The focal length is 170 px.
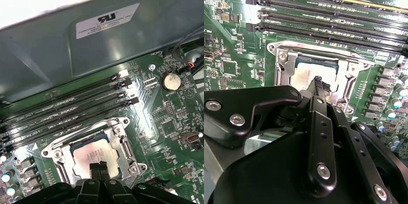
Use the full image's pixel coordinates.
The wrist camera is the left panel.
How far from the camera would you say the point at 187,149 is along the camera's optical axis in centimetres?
20.2

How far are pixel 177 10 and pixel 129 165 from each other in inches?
5.85

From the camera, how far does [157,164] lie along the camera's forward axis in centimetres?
19.6

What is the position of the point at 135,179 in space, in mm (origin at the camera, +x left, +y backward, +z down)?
(-37, -189, 86)

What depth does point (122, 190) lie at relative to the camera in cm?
10.1

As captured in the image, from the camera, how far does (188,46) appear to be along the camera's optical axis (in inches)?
8.87

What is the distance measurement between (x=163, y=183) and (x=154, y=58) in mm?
137

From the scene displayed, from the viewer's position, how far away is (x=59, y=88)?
0.181m

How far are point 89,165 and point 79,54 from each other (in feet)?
0.385

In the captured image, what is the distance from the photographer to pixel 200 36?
8.83 inches

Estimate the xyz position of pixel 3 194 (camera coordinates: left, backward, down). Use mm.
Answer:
(103, -168, 98)

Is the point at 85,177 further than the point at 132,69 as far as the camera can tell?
No

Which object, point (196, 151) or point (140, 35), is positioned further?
point (196, 151)

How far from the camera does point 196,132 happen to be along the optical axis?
0.642 ft

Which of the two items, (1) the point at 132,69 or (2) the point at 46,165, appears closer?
(2) the point at 46,165

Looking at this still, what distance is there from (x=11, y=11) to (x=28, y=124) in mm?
156

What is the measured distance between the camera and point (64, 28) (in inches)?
2.68
